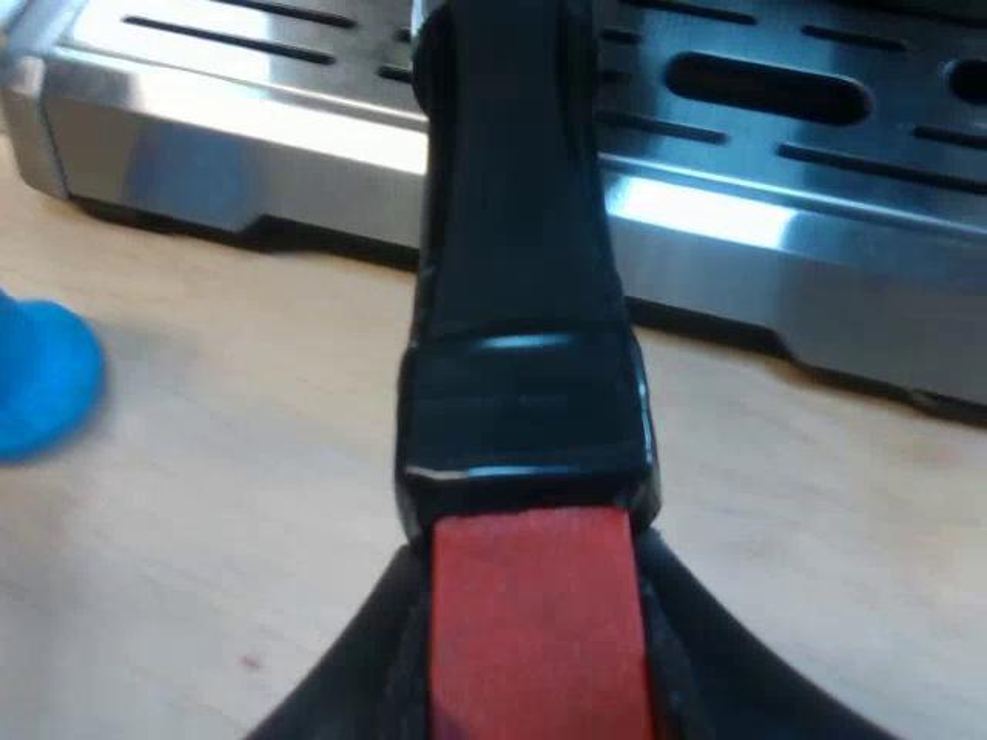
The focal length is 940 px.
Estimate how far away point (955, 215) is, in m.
0.23
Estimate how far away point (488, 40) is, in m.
0.12
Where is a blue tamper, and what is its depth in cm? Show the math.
Position in the image: (39, 378)
Edges: (53, 302), (53, 447)
Size in the image = 447 - 302 = 145 px
Actual size ≈ 4.2 cm
Distance = focal length × actual size / size in the image = 940 × 4.2 / 145 = 27.2 cm
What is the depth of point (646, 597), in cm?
8.8
